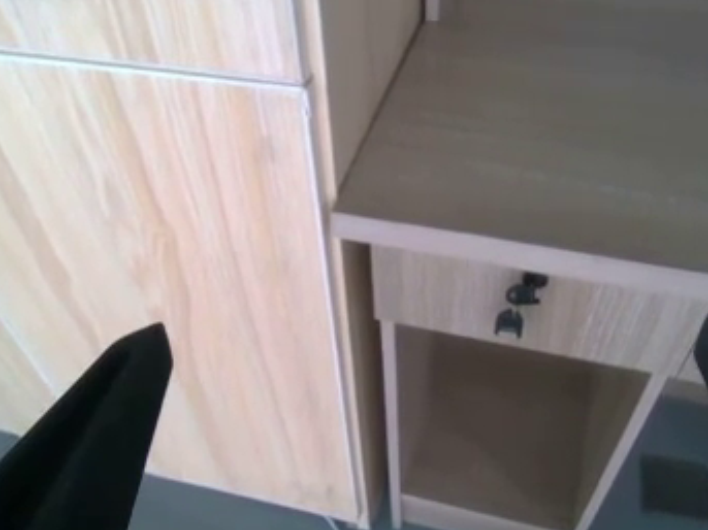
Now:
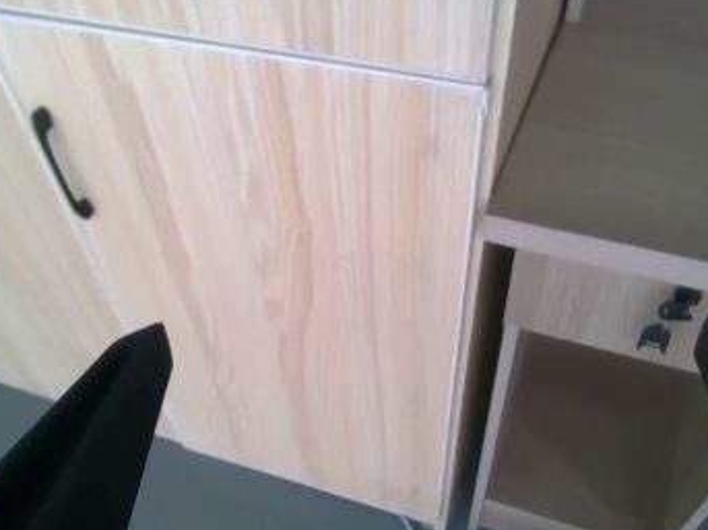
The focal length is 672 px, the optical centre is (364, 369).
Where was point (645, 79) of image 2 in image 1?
[499, 72]
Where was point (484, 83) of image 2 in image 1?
[301, 83]
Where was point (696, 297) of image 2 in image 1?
[542, 282]
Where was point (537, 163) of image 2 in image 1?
[387, 159]
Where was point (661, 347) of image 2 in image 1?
[517, 331]
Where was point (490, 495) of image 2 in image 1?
[406, 490]
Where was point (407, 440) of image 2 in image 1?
[310, 440]
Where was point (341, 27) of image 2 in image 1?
[158, 35]
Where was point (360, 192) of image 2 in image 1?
[211, 197]
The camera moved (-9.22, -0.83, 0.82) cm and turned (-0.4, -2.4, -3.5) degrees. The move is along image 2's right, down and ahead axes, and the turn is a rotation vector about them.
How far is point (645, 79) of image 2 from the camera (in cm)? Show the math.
Match in image 1: (499, 72)
Lens distortion: small
Corrected for the turn = (499, 72) rotated by (0.4, 2.4, 3.5) degrees = (547, 73)
Disparity in x = 547 - 645 = -98 px
Pixels from centre = 547 - 364 = 183 px
Depth = (focal length * move right - pixels from centre * move ahead) / disparity = (672 * (-9.22) - 183 * 0.82) / (-98) = (-6195.84 - 150.06) / (-98) = -6345.9 / (-98) = 64.8 cm
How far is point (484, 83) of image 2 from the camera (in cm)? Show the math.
Match in image 1: (301, 83)
Lens distortion: small
Corrected for the turn = (301, 83) rotated by (0.4, 2.4, 3.5) degrees = (347, 76)
Disparity in x = 347 - 484 = -137 px
Pixels from centre = 347 - 364 = -17 px
Depth = (focal length * move right - pixels from centre * move ahead) / disparity = (672 * (-9.22) - (-17) * 0.82) / (-137) = (-6195.84 - (-13.94)) / (-137) = -6181.9 / (-137) = 45.1 cm
